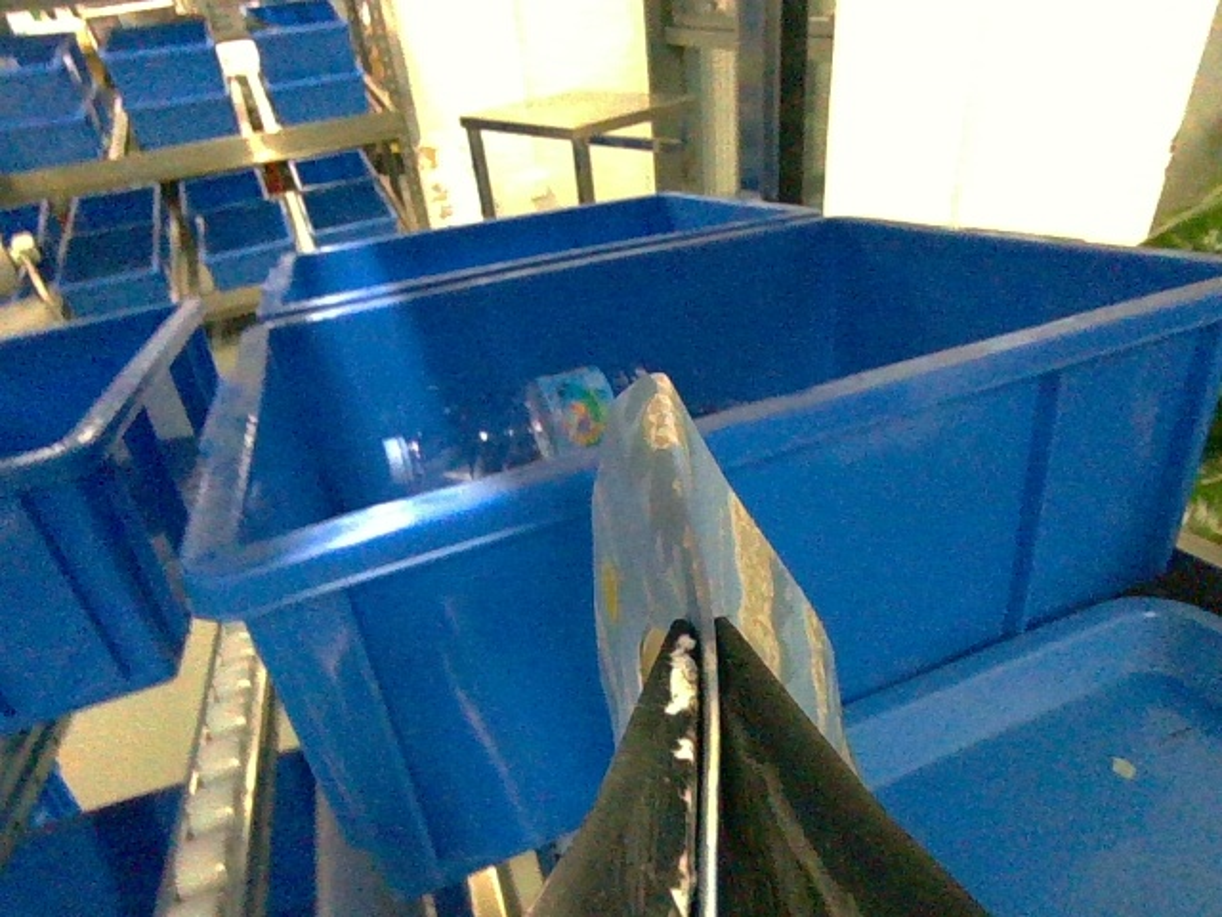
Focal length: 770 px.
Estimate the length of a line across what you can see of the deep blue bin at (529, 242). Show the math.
Physical size ~ 47.8 cm
Opposite edges: (267, 287), (764, 202)
Size in pixels = sqrt((764 - 267)**2 + (287 - 202)**2) = 504 px
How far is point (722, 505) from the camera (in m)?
0.136
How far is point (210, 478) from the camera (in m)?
0.276
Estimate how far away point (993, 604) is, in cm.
36.8
